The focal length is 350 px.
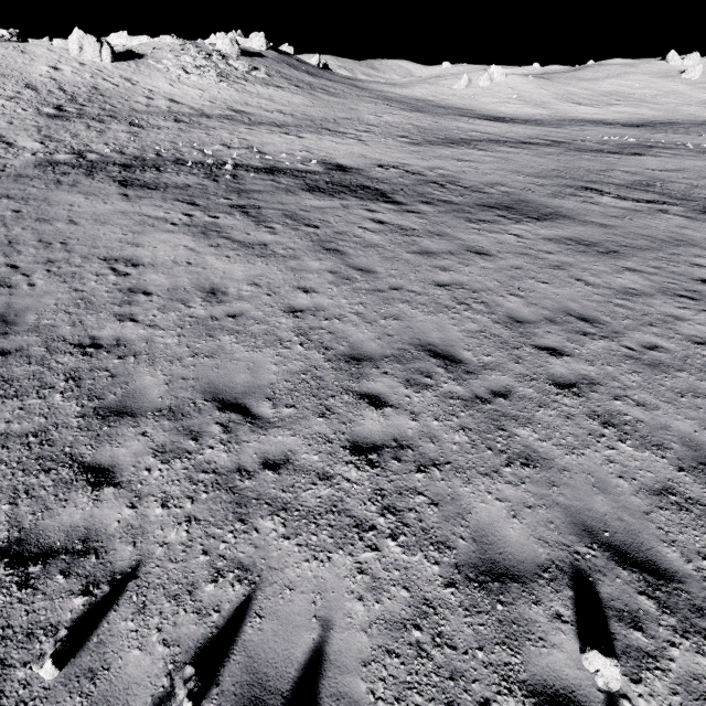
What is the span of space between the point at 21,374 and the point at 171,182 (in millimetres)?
13033

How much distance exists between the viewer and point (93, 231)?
11273mm

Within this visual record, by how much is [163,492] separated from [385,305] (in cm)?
598

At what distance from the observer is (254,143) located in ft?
79.5

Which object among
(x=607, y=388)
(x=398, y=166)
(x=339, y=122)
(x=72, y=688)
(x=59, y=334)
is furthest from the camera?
(x=339, y=122)

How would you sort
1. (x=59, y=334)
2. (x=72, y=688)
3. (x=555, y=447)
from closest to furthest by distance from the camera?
(x=72, y=688), (x=555, y=447), (x=59, y=334)

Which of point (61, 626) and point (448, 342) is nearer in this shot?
point (61, 626)

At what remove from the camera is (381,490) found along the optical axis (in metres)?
4.81

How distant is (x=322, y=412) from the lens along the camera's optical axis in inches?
231

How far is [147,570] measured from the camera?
155 inches

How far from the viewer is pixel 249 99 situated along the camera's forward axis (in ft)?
122

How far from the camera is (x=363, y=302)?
8.66 metres

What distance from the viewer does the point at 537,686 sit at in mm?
3316

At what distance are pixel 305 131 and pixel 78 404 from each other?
97.9 ft

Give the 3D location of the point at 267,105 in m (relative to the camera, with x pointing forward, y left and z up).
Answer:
(36.38, 8.81, 25.52)

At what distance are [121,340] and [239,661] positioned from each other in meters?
6.07

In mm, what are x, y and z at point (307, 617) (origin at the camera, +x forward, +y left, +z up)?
(3662, 475, -2741)

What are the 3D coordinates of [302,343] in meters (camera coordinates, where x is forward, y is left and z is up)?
(7.29, 1.04, 0.19)

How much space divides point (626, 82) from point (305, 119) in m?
83.3

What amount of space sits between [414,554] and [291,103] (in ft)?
151

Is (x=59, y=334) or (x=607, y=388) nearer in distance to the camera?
(x=607, y=388)

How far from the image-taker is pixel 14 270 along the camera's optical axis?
902 centimetres

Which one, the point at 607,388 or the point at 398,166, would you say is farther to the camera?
the point at 398,166
